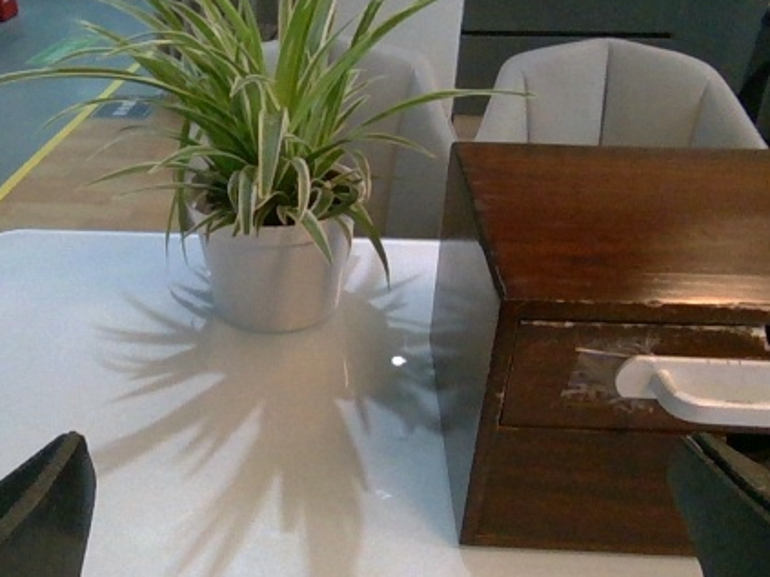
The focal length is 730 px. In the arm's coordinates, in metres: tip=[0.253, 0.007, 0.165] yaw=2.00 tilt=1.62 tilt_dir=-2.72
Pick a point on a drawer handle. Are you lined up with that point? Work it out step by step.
Drawer handle: at (765, 392)
Spot straight below the gripper: below the picture
Error right in the picture: about 0.260 m
Error up in the picture: about 0.263 m
Picture right, in the arm's axes = (cos(yaw), sin(yaw)) = (cos(2.00), sin(2.00)) = (-0.416, 0.909)
Picture up, in the arm's axes = (-sin(yaw), cos(yaw)) = (-0.909, -0.416)
Move = error right * picture right + error up * picture up = 0.260 * (-0.416, 0.909) + 0.263 * (-0.909, -0.416) = (-0.347, 0.127) m
New position = tip + move = (0.253, 0.007) + (-0.347, 0.127) = (-0.094, 0.134) m
Distance to move = sqrt((-0.347)^2 + 0.127^2) = 0.370 m
Lined up (within 0.02 m)? 0.370 >= 0.02, so no
